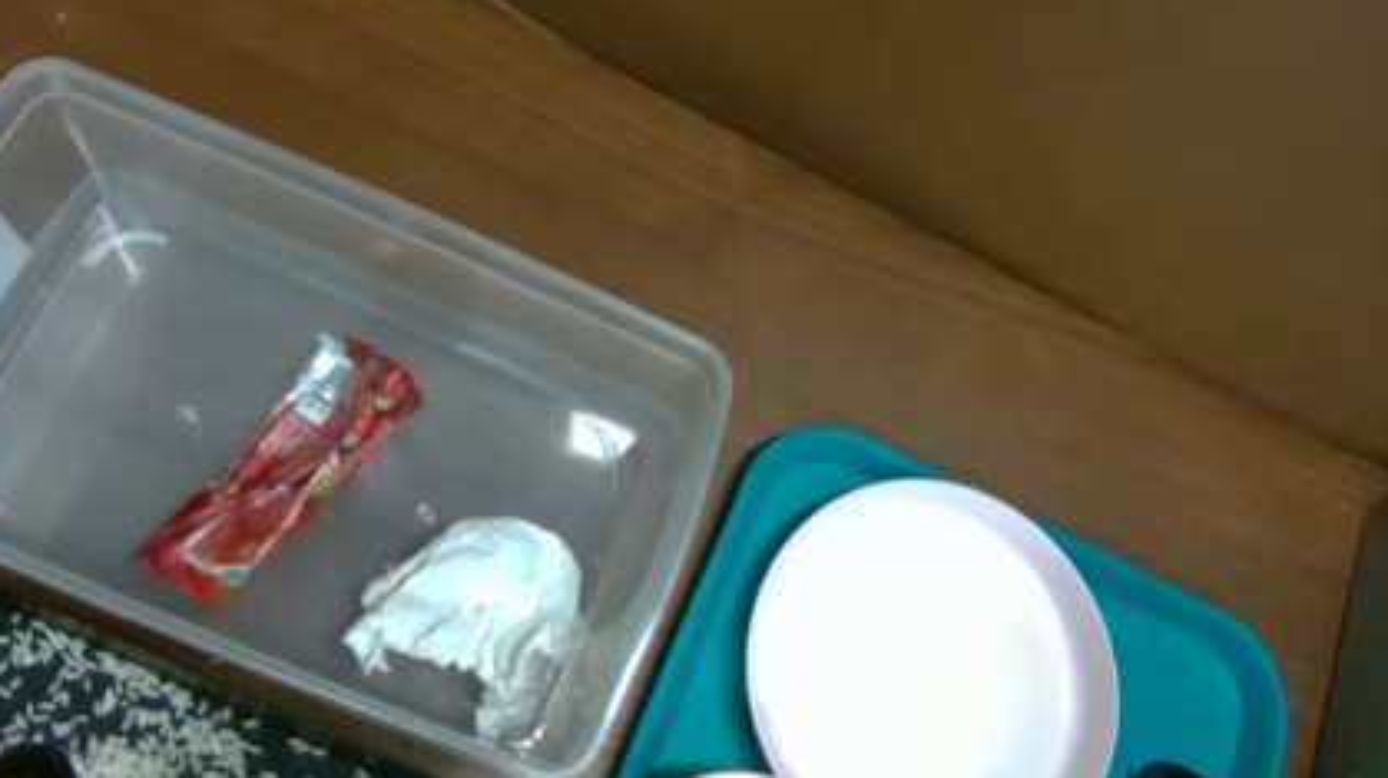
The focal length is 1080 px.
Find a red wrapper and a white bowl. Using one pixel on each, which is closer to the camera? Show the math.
Red wrapper: pixel (352, 395), depth ~ 48.0 cm
White bowl: pixel (925, 633), depth ~ 52.9 cm
Compare the depths: 48.0 < 52.9
Answer: red wrapper
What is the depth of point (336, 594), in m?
0.484
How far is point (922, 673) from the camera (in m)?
0.523
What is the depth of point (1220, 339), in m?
0.578
